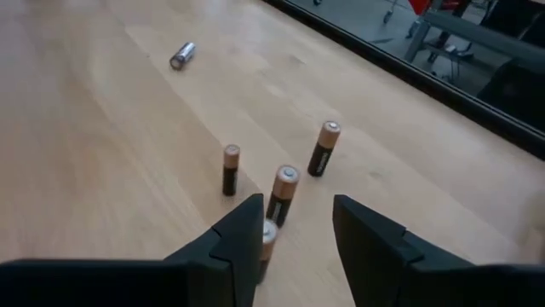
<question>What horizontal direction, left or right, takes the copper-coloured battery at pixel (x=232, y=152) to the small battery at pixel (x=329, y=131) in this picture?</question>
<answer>right</answer>
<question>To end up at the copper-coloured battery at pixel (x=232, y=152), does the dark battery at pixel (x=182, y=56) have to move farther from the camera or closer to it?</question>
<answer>closer</answer>
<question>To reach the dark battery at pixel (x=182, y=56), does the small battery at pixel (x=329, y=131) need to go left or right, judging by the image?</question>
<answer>left</answer>
